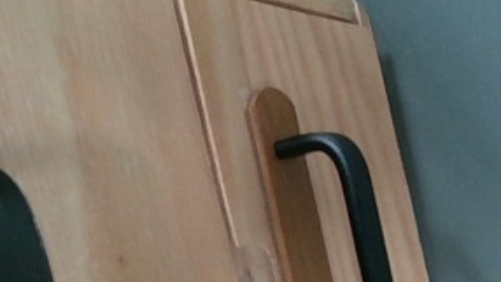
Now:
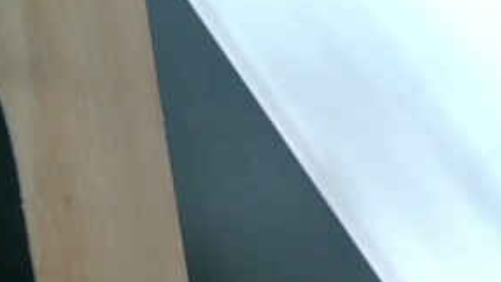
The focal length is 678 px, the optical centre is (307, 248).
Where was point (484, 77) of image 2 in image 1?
out of view
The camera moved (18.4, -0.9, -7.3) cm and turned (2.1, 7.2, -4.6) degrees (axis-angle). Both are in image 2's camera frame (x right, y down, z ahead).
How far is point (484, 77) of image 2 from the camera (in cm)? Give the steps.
In image 1: out of view, so can't triangulate
Depth ~ 32.8 cm
